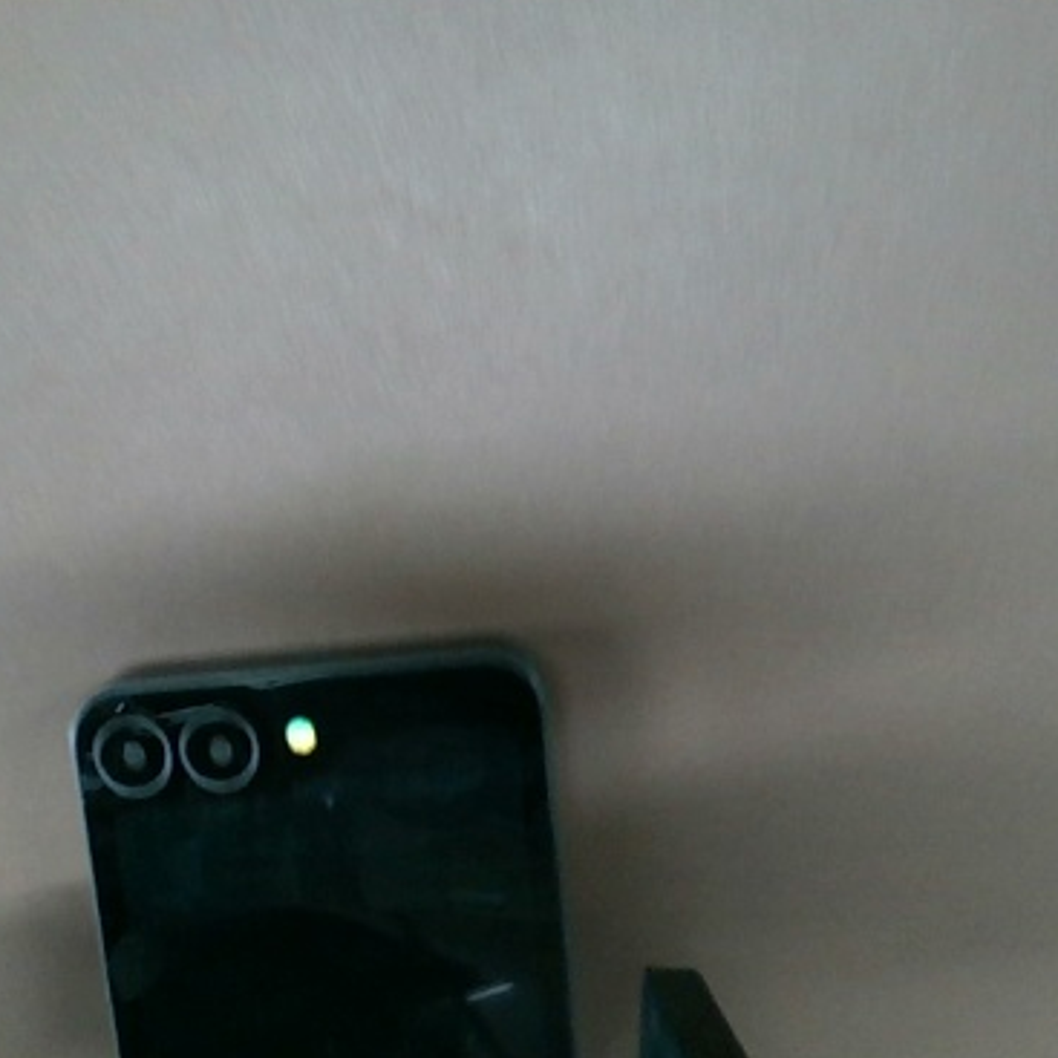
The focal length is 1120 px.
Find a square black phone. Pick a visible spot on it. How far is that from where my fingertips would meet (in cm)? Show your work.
Where the fingertips would meet: at (313, 991), depth ≈ 16.4 cm
Square black phone: at (321, 831), depth ≈ 16.7 cm
Forward = object depth - fingertip depth = 16.7 - 16.4 = 0.3 cm
Right of the fingertips ≈ 0.1 cm
Down from the fingertips ≈ -2.3 cm
Distance = √(forward² + right² + down²) = √(0.3² + 0.1² + (-2.3)²) = 2.3 cm
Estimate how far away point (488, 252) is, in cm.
16.6
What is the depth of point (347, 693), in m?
0.16
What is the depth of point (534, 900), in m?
0.17
